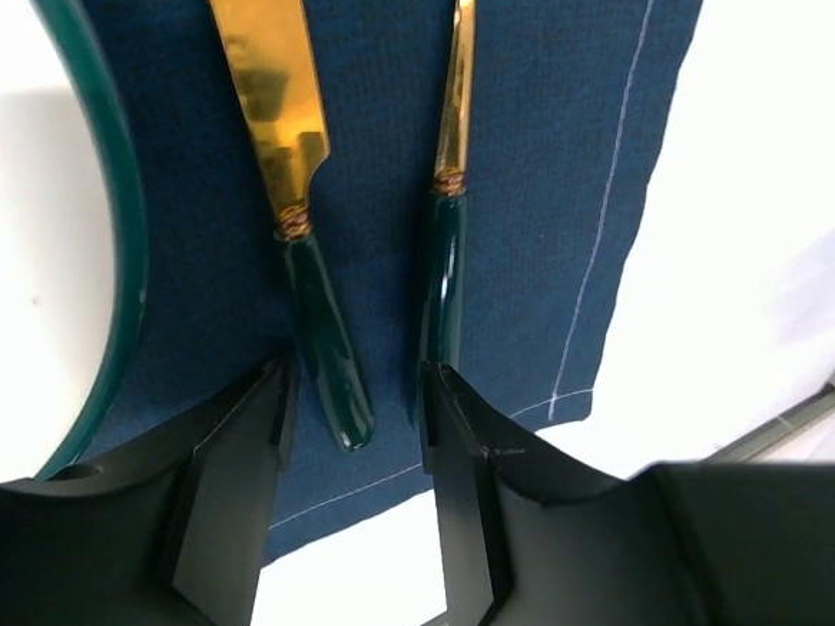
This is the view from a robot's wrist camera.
what's the side-to-side gap from the fingers to the plate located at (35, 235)
1: right: 0.054 m
2: left: 0.054 m
2
I'd like the distance from the camera to the plate.
1: 0.196 m
2: 0.098 m
2
